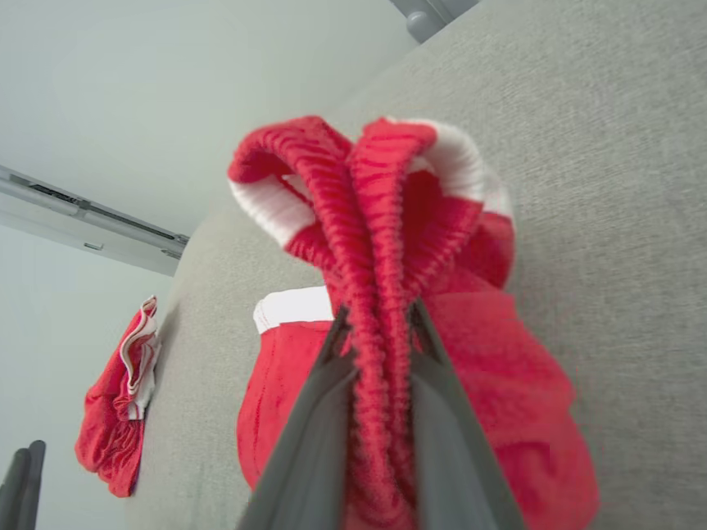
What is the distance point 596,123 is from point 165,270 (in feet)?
3.65

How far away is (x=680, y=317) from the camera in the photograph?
13.9 centimetres

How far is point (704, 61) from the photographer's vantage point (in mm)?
160

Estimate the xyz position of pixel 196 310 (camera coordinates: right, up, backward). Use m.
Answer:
(-0.195, -0.057, -0.509)

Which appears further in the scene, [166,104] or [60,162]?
[60,162]

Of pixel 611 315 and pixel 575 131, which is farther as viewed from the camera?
pixel 575 131

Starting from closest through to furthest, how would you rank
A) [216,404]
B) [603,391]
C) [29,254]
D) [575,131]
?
[603,391] → [575,131] → [216,404] → [29,254]

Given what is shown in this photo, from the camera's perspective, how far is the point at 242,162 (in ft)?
0.31

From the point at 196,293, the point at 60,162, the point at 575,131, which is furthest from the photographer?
the point at 60,162

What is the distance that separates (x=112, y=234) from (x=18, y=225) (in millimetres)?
290

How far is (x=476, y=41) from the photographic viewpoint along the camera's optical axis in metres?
0.28

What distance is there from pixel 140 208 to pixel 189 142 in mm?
375

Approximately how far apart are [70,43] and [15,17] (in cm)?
8.8

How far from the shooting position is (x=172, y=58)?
74.1 cm

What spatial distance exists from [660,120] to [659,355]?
0.10m

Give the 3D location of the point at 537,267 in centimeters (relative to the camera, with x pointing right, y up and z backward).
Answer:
(8.6, -0.1, -18.4)

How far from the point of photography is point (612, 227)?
16.6 centimetres

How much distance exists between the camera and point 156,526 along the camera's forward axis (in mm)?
434

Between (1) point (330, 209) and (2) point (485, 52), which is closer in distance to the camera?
(1) point (330, 209)

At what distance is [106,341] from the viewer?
947mm

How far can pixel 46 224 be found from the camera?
1113mm

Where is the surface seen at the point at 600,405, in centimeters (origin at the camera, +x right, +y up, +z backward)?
(9.5, -5.4, -14.9)

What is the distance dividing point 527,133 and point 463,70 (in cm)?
9.3
